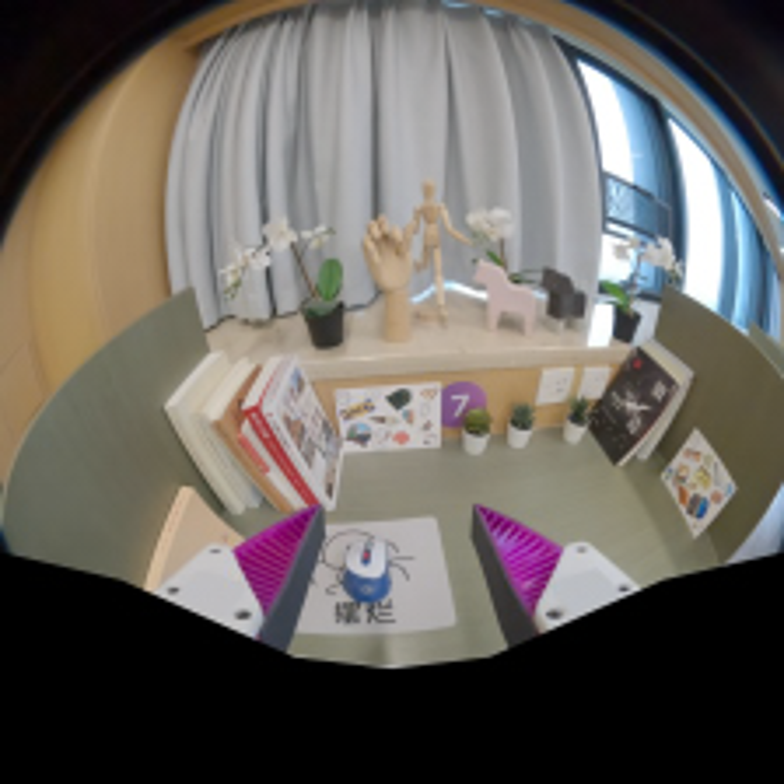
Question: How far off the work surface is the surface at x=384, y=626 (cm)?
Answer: 0.0 cm.

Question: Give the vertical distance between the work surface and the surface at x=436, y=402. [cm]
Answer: 10.6 cm.

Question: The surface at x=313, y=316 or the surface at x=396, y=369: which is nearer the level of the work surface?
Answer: The surface at x=396, y=369.

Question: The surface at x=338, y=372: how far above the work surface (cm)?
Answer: 18.6 cm.

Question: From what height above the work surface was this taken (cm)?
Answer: 46.4 cm.

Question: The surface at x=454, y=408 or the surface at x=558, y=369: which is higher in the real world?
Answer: The surface at x=558, y=369.

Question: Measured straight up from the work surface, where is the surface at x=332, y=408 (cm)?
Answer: 10.6 cm.

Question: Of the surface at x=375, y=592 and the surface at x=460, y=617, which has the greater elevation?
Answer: The surface at x=375, y=592.

